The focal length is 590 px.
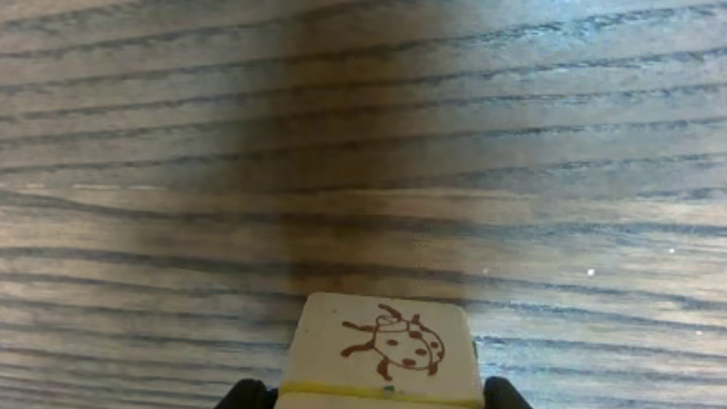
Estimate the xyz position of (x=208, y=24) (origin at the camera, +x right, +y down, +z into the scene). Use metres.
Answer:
(-0.027, -0.031, 0.101)

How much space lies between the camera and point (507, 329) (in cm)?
11.3

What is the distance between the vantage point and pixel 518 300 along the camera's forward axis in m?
0.11

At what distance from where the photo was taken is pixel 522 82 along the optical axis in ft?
0.33

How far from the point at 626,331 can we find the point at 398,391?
0.05 meters

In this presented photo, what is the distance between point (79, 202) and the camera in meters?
0.11

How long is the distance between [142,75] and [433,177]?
55mm

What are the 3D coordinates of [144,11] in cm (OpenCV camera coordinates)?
(-3.8, -3.3, 10.2)

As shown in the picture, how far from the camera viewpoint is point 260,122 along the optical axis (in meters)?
0.10

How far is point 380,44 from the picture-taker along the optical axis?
0.10 m

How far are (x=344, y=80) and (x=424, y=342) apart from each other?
0.05 metres

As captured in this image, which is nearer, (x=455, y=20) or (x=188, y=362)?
(x=455, y=20)

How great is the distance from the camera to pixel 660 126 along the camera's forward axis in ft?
0.33

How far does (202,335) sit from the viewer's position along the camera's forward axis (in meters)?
0.12

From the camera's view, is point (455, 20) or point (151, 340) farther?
point (151, 340)

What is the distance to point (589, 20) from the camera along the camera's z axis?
97mm

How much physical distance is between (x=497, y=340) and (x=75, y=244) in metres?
0.08

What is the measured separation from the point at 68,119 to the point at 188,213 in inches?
1.09

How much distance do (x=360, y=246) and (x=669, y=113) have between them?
58mm

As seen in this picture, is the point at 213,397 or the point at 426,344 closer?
the point at 426,344

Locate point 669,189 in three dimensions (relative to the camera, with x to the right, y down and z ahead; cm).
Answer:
(5.3, -0.3, 10.3)
